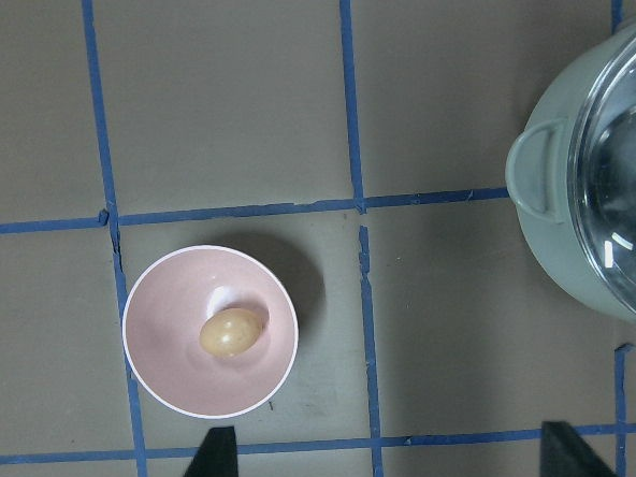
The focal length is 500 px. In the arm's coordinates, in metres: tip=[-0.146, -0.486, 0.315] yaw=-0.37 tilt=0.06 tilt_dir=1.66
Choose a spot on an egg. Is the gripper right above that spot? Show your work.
Egg: at (232, 330)
Going straight down, the gripper lands at: (371, 299)
Gap right in the picture ~ -0.126 m
Gap up in the picture ~ -0.021 m
Picture right, in the arm's axes = (cos(yaw), sin(yaw)) = (cos(-0.37), sin(-0.37)) = (0.932, -0.362)
Picture up, in the arm's axes = (-sin(yaw), cos(yaw)) = (0.362, 0.932)
Move = gap right * picture right + gap up * picture up = -0.126 * (0.932, -0.362) + (-0.021) * (0.362, 0.932) = (-0.125, 0.026) m
New position = tip + move = (-0.146, -0.486) + (-0.125, 0.026) = (-0.271, -0.460) m
Distance to move = sqrt((-0.125)**2 + 0.026**2) = 0.128 m
Lined up (within 0.02 m)? 0.128 >= 0.02, so no
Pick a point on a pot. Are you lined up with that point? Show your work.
Pot: at (615, 226)
Going straight down, the gripper lands at: (371, 299)
Gap right in the picture ~ 0.203 m
Gap up in the picture ~ 0.065 m
Picture right, in the arm's axes = (cos(yaw), sin(yaw)) = (cos(-0.37), sin(-0.37)) = (0.932, -0.362)
Picture up, in the arm's axes = (-sin(yaw), cos(yaw)) = (0.362, 0.932)
Move = gap right * picture right + gap up * picture up = 0.203 * (0.932, -0.362) + 0.065 * (0.362, 0.932) = (0.213, -0.013) m
New position = tip + move = (-0.146, -0.486) + (0.213, -0.013) = (0.067, -0.499) m
Distance to move = sqrt(0.213**2 + (-0.013)**2) = 0.213 m
Lined up (within 0.02 m)? 0.213 >= 0.02, so no
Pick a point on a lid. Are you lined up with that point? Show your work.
Lid: at (629, 161)
Going straight down, the gripper lands at: (371, 299)
Gap right in the picture ~ 0.215 m
Gap up in the picture ~ 0.118 m
Picture right, in the arm's axes = (cos(yaw), sin(yaw)) = (cos(-0.37), sin(-0.37)) = (0.932, -0.362)
Picture up, in the arm's axes = (-sin(yaw), cos(yaw)) = (0.362, 0.932)
Move = gap right * picture right + gap up * picture up = 0.215 * (0.932, -0.362) + 0.118 * (0.362, 0.932) = (0.243, 0.032) m
New position = tip + move = (-0.146, -0.486) + (0.243, 0.032) = (0.097, -0.454) m
Distance to move = sqrt(0.243**2 + 0.032**2) = 0.245 m
Lined up (within 0.02 m)? 0.245 >= 0.02, so no
